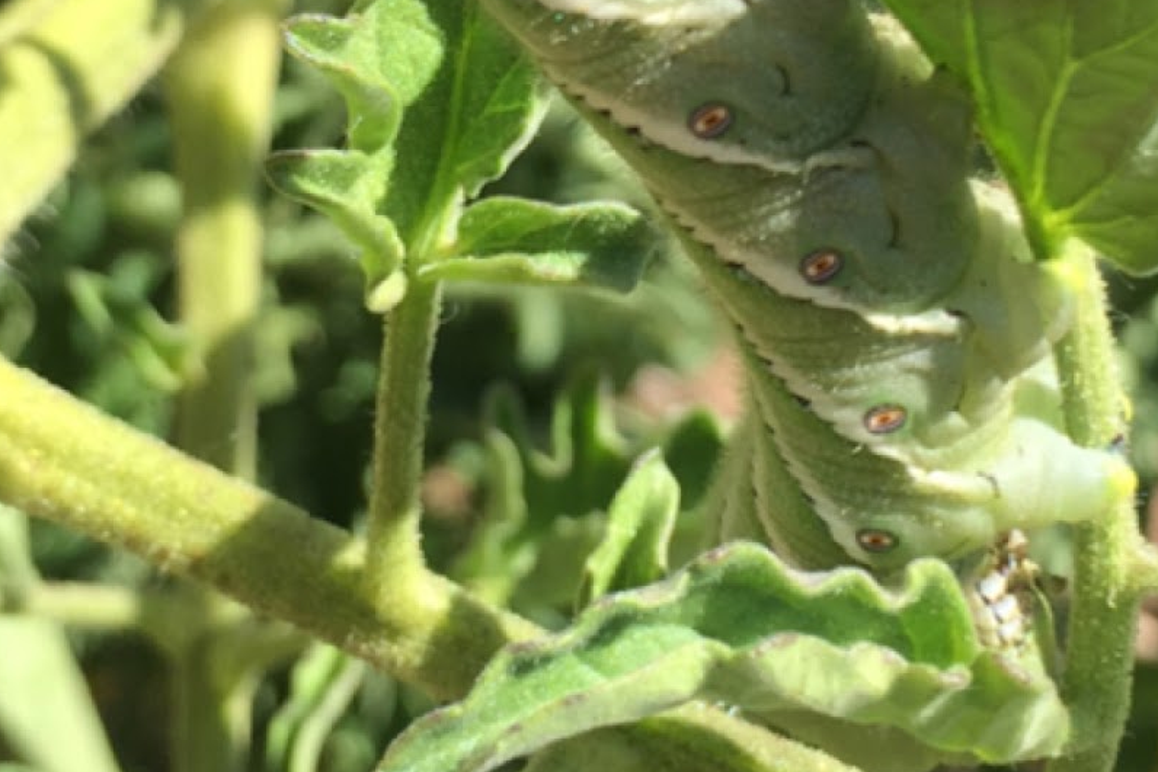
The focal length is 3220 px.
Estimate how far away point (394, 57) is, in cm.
18.9
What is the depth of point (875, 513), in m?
0.22
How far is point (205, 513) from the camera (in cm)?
20.6
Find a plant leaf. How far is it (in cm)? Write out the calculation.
Location: (741, 668)
Opposite edges: (390, 746), (1045, 679)
Size in pixels = sqrt((1045 - 390)**2 + (746 - 679)**2) = 658 px
True size ~ 3.4 cm
Distance = focal length * true size / size in pixels = 3220 * 3.4 / 658 = 16.6 cm
